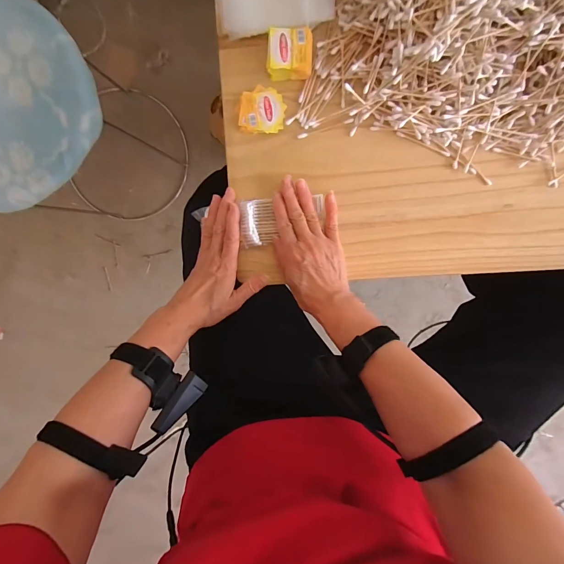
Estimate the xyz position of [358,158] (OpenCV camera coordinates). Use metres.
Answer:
(0.094, -0.152, 0.397)

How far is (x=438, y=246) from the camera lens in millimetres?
407

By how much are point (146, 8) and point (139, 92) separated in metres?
0.195

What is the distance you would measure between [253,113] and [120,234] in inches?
26.66

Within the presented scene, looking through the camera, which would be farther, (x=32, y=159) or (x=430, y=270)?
(x=32, y=159)

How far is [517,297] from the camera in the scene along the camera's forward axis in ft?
1.554

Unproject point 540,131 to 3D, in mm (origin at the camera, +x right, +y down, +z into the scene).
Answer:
(300, -175, 376)

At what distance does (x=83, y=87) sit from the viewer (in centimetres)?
46.3

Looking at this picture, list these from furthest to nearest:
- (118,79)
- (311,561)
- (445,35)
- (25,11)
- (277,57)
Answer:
(118,79) → (25,11) → (277,57) → (445,35) → (311,561)

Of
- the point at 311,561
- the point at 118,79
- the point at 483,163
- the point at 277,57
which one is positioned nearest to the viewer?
the point at 311,561

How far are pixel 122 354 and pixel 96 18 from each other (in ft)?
2.928

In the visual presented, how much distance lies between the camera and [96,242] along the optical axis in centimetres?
92.2

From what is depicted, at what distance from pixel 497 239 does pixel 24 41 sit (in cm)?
69.4

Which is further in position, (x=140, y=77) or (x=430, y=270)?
(x=140, y=77)

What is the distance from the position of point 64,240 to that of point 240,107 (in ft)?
2.608

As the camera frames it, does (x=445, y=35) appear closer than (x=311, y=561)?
No

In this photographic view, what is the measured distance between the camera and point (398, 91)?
14.39 inches

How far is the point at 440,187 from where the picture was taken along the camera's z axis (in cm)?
40.6

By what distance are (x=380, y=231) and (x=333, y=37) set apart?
23.2 centimetres

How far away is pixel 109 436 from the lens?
29.3 cm

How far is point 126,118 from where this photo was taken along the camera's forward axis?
831 millimetres

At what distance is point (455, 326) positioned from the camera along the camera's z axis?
1.674ft

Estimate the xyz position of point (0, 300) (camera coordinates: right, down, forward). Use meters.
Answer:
(-0.828, 0.054, 0.954)
